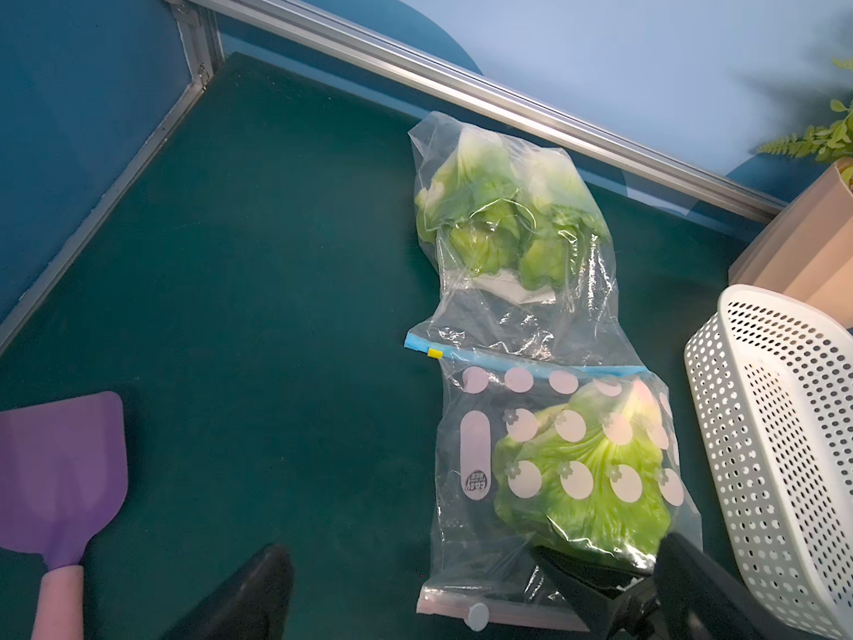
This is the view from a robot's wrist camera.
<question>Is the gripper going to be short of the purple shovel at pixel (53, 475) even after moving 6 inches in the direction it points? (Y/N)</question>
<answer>N.</answer>
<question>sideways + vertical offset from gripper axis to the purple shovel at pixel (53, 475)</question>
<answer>Left by 10.4 inches, down by 3.6 inches.</answer>
